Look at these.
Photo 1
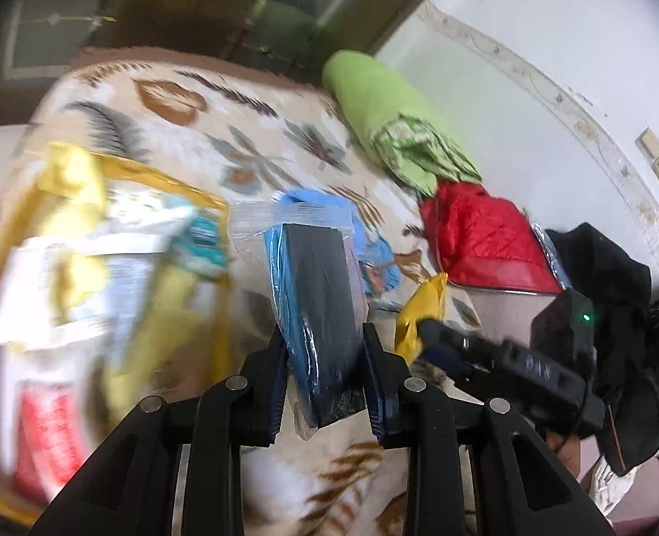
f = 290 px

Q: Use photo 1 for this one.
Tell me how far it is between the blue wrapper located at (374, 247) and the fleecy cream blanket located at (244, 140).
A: 249mm
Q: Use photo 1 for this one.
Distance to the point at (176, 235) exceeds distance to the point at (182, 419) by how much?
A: 125mm
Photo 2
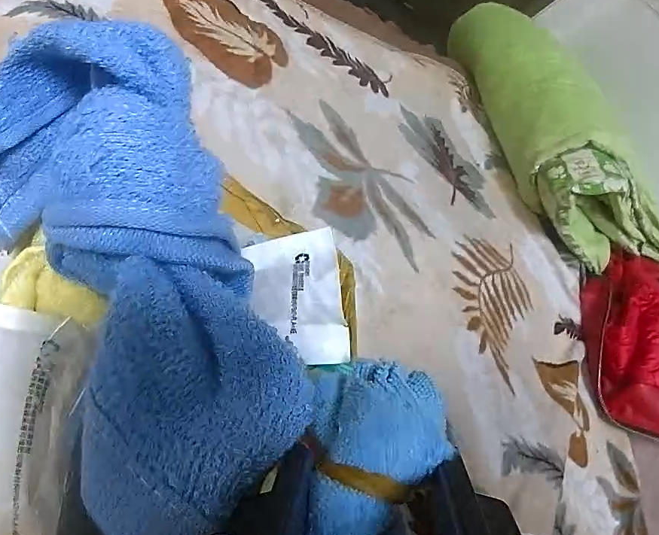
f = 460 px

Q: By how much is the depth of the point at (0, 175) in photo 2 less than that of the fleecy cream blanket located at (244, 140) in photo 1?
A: 255mm
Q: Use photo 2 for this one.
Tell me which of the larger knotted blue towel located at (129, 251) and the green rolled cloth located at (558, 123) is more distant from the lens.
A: The green rolled cloth
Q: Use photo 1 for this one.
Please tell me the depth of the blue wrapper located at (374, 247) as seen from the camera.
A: 385mm
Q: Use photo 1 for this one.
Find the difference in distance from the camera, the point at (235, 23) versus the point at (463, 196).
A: 119mm
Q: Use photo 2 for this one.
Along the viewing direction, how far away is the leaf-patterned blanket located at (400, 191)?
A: 408mm
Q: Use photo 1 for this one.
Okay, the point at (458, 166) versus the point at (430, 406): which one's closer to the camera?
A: The point at (430, 406)
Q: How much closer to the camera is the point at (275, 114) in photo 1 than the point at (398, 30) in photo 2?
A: 187mm
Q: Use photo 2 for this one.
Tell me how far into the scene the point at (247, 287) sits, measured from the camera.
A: 140mm
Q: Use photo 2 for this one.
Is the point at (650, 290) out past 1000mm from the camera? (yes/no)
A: No
